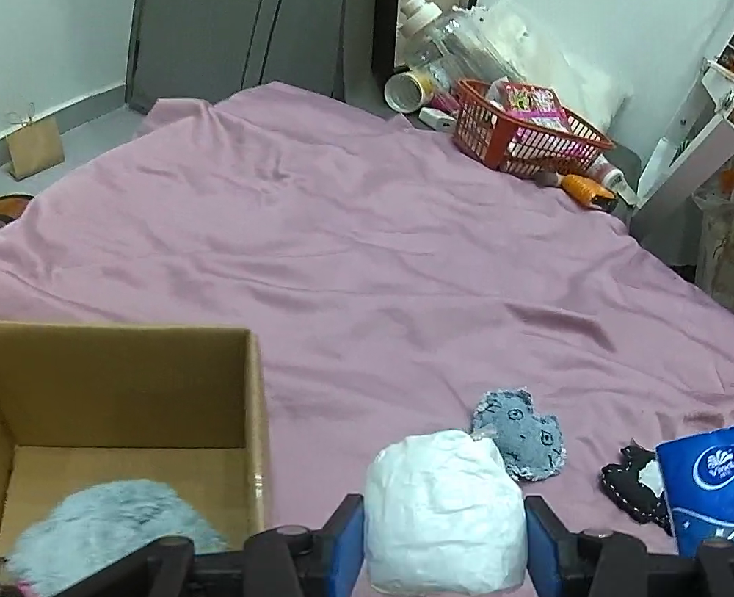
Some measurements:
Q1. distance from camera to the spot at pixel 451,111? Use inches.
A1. Its depth is about 29.5 inches.

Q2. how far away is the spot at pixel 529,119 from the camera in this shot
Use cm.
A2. Somewhere near 67.8 centimetres.

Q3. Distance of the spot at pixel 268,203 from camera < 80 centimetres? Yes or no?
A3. yes

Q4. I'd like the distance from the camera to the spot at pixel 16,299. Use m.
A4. The spot at pixel 16,299 sits about 0.311 metres away.

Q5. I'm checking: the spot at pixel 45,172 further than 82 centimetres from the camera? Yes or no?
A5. yes

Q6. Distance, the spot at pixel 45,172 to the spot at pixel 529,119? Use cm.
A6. ~112.4 centimetres

